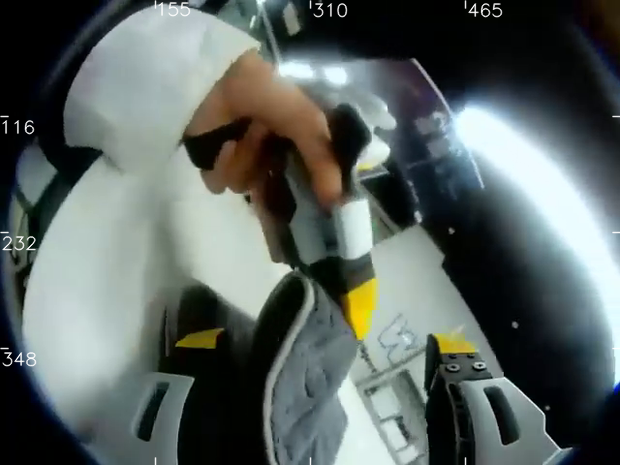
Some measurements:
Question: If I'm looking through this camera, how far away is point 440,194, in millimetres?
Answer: 573 mm

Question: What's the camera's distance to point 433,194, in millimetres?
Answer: 571 mm

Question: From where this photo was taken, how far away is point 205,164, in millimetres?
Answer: 115 mm

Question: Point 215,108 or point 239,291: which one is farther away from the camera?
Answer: point 239,291

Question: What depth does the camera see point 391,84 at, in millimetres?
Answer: 534 mm

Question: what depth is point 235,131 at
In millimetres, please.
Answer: 107 mm

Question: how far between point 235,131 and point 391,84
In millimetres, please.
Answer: 706 mm

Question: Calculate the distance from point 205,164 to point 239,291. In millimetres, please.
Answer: 151 mm

